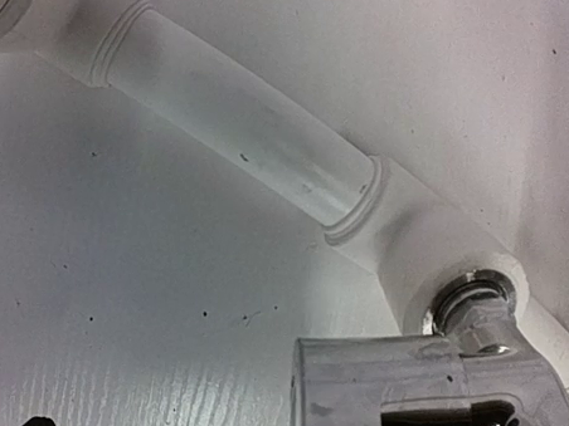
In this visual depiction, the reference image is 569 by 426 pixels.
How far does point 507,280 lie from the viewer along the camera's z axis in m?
0.110

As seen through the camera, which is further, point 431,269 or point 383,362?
point 431,269

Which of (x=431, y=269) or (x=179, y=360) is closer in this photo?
(x=431, y=269)

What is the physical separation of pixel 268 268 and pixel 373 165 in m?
0.049

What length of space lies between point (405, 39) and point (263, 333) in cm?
12.6

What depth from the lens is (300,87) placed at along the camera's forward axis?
14.7cm

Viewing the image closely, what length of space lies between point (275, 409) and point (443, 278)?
8.0cm

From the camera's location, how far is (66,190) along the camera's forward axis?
4.87 inches

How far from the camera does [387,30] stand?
158mm

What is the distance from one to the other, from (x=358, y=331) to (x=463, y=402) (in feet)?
0.289

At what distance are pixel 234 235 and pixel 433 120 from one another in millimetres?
92

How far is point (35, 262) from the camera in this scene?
121 millimetres

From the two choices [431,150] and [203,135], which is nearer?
[203,135]

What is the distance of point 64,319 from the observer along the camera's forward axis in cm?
12.4

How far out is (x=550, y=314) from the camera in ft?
0.596

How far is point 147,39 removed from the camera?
0.105 meters

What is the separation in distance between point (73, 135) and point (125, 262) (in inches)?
1.76

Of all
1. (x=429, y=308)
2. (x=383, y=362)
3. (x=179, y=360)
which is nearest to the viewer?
(x=383, y=362)

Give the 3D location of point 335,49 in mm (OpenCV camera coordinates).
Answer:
(20, -60, 151)

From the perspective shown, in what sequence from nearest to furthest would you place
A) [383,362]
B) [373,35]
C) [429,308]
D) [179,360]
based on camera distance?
1. [383,362]
2. [429,308]
3. [179,360]
4. [373,35]

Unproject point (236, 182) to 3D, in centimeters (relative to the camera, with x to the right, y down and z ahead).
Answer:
(-1.6, -1.0, 14.0)

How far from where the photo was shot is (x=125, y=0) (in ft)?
0.340

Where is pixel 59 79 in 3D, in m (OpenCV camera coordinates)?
(-0.072, -0.045, 0.122)
